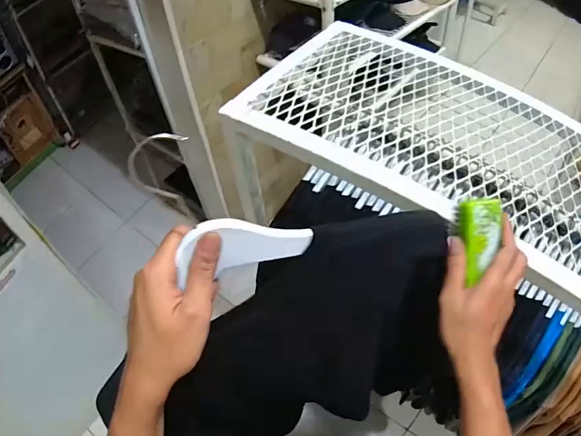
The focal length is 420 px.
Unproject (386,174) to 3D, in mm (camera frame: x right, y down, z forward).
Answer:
(137, -64, 591)

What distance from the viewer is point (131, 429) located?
0.294 meters

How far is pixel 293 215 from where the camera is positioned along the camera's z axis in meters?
0.843

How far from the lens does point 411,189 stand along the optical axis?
0.570 m

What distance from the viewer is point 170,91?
1.140 metres

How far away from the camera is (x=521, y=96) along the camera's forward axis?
70.7cm

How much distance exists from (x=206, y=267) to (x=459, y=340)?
26.0cm

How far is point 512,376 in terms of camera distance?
2.135ft

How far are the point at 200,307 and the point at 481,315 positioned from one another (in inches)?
10.89

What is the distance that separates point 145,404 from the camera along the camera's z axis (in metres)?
0.296

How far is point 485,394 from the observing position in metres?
0.361

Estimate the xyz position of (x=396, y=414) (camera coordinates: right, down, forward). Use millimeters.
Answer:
(388, 709, 1374)

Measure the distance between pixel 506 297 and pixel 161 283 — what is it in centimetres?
33.9

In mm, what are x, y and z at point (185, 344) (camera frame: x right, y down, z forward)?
(-80, 93, 300)

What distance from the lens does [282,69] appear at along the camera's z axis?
0.765 m
